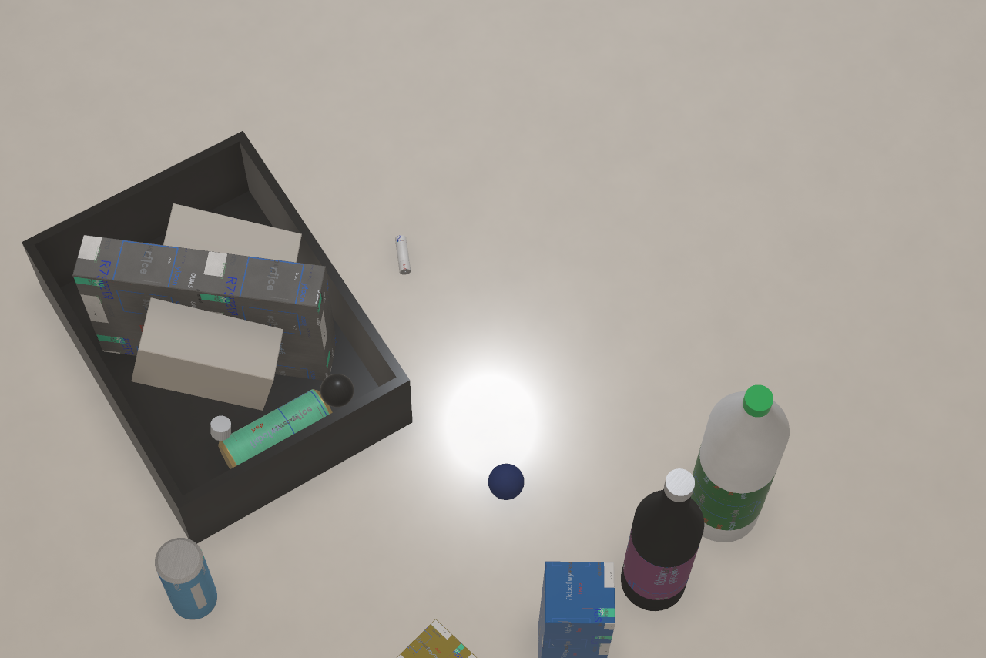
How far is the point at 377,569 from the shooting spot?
214.5 centimetres

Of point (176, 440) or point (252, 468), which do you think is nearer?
point (252, 468)

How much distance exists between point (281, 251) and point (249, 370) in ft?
0.55

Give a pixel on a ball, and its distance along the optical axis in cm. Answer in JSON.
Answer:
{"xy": [506, 481], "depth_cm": 215.2}

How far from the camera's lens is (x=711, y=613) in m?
2.13

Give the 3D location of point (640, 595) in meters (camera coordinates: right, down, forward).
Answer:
(0.168, 0.303, 2.094)

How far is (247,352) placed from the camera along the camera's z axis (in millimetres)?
2110

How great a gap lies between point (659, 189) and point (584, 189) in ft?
0.32

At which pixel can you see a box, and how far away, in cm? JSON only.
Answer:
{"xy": [210, 287], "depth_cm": 208.3}

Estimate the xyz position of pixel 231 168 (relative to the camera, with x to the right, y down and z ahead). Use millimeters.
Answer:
(-327, -201, 2305)

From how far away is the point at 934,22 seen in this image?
2508mm

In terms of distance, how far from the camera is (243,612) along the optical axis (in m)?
2.12

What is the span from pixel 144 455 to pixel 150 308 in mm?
171

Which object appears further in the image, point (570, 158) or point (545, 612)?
point (570, 158)

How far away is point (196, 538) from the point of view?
84.30 inches

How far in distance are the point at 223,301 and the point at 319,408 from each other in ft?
0.59

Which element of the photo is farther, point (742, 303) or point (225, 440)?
point (742, 303)

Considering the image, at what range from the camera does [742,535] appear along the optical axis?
2.16 meters

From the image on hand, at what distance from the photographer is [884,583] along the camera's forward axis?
2145mm
